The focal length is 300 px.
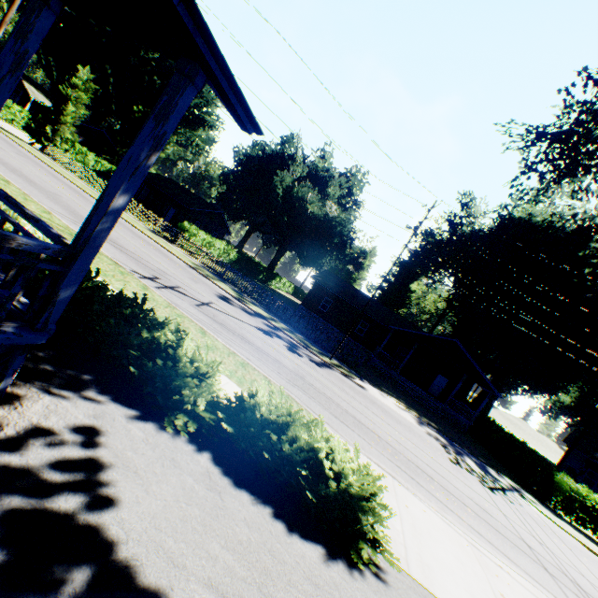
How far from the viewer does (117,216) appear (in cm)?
341

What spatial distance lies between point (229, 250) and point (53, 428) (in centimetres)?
2950

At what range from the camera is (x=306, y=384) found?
1152cm

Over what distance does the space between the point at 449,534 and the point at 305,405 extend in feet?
15.4

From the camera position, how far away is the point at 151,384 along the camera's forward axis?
514 centimetres

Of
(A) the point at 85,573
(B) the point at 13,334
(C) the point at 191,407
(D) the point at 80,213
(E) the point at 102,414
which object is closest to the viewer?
(A) the point at 85,573

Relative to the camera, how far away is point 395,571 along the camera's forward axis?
4984mm

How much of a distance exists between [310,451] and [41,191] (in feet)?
57.9

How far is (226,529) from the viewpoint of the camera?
382 centimetres

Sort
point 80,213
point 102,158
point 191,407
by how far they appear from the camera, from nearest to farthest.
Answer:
1. point 191,407
2. point 80,213
3. point 102,158

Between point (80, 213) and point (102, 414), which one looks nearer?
point (102, 414)

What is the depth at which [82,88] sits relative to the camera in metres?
28.6

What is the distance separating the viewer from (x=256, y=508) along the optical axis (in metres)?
4.42

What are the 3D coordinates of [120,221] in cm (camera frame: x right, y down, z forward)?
(-1193, -514, 1994)

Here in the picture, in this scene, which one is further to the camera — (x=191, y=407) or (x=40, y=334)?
(x=191, y=407)

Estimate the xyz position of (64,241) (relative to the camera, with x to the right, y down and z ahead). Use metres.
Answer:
(-2.67, -0.66, 3.41)

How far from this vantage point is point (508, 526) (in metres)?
10.5

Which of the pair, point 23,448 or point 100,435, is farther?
point 100,435

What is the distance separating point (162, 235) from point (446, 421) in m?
29.4

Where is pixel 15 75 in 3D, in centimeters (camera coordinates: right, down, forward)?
(-370, -292, 390)

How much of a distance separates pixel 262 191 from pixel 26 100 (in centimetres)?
4408

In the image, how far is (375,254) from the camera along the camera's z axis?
72.1 m

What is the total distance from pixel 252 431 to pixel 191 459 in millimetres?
1113
